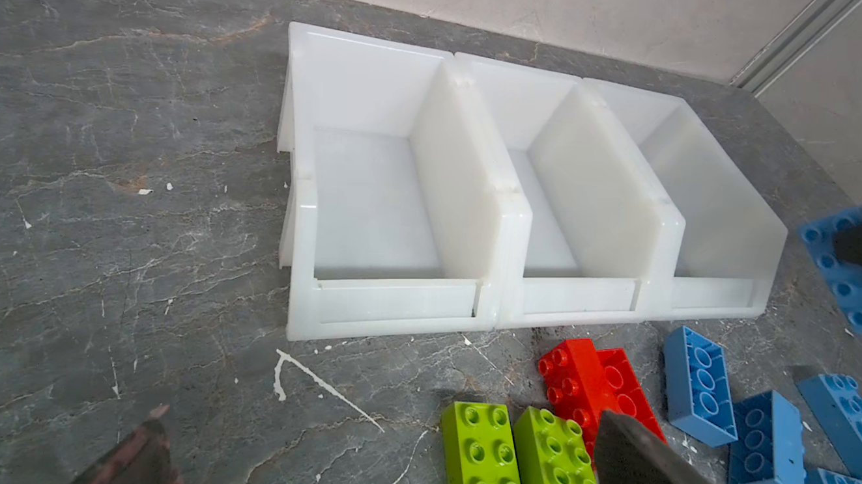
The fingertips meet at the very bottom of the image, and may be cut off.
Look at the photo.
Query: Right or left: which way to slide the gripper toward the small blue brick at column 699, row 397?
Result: Easy: right.
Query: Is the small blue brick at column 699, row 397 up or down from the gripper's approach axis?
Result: Go down.
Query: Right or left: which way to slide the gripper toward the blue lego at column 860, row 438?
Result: Easy: right.
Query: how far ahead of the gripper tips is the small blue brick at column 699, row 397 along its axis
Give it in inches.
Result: Roughly 5.3 in.
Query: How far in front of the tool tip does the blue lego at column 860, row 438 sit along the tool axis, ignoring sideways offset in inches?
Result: Roughly 5.6 in ahead of the tips.
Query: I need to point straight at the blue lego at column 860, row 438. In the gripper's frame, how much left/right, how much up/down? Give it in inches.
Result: Move the gripper 13.3 in right and 7.6 in down.
